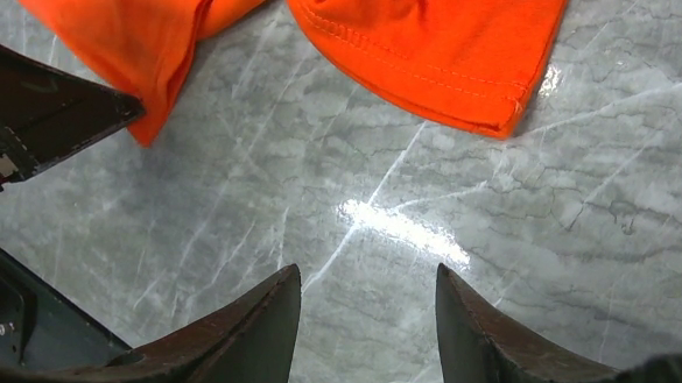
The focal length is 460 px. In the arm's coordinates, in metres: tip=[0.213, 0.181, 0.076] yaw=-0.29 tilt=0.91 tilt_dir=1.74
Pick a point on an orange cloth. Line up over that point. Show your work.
Orange cloth: at (444, 28)
Spot straight below the gripper: (445, 251)
Offset right in the image ~ 0.001 m
Offset up in the image ~ 0.095 m
Image right, in the arm's axes = (cos(yaw), sin(yaw)) = (cos(-0.29), sin(-0.29)) = (0.958, -0.286)
Image up, in the arm's axes = (-sin(yaw), cos(yaw)) = (0.286, 0.958)
Move = offset right * image right + offset up * image up = 0.001 * (0.958, -0.286) + 0.095 * (0.286, 0.958) = (0.028, 0.091) m
New position = tip + move = (0.213, 0.181) + (0.028, 0.091) = (0.241, 0.272) m
Length of the move = sqrt(0.028**2 + 0.091**2) = 0.095 m
Lined up already (within 0.02 m)? 0.095 >= 0.02, so no
